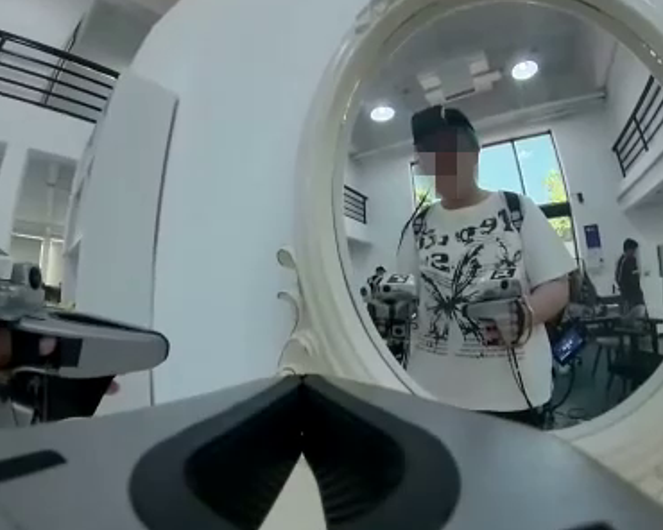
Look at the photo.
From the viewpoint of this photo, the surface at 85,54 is 1.955 meters away.
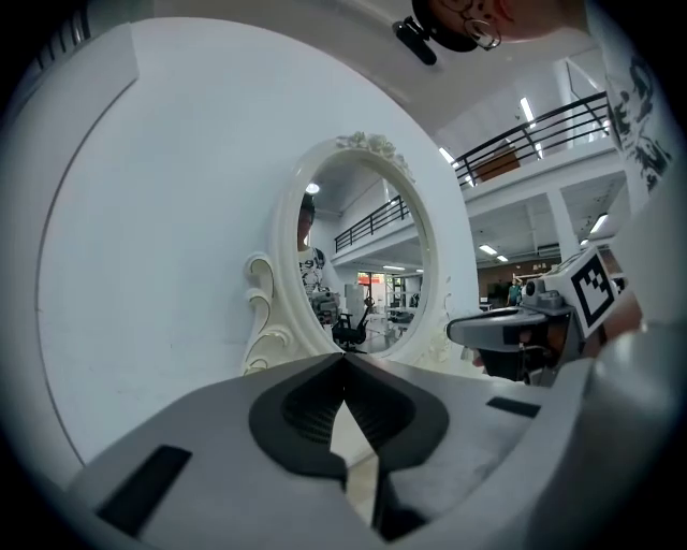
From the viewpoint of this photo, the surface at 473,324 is 0.143 meters away.
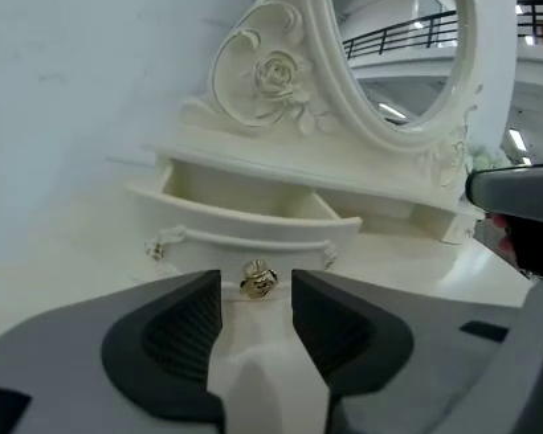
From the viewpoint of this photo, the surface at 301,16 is 0.183 meters away.
